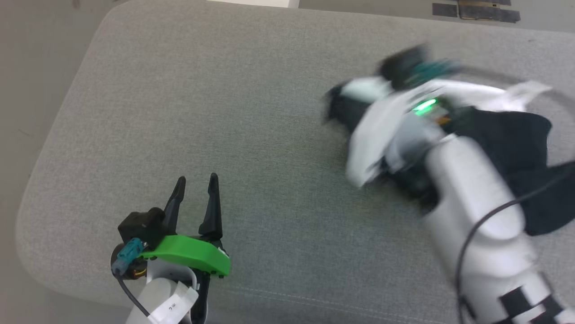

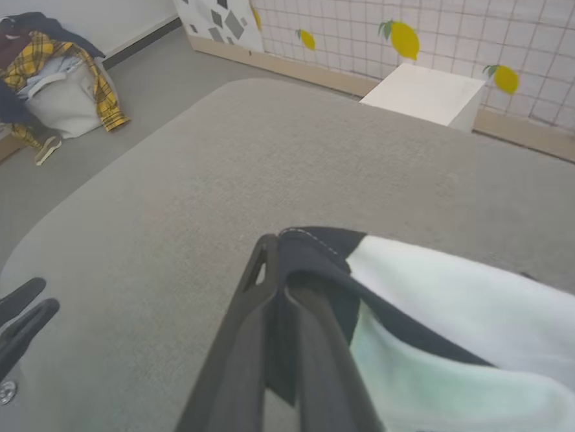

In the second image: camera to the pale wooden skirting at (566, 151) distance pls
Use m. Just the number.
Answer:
0.735
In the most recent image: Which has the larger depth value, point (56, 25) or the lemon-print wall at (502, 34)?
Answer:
point (56, 25)
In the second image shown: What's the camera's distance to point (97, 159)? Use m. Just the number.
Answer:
1.142
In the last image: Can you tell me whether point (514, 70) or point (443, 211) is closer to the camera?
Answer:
point (443, 211)
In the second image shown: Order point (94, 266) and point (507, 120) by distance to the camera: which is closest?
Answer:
point (94, 266)
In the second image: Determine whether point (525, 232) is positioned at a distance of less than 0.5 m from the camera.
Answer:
Yes.
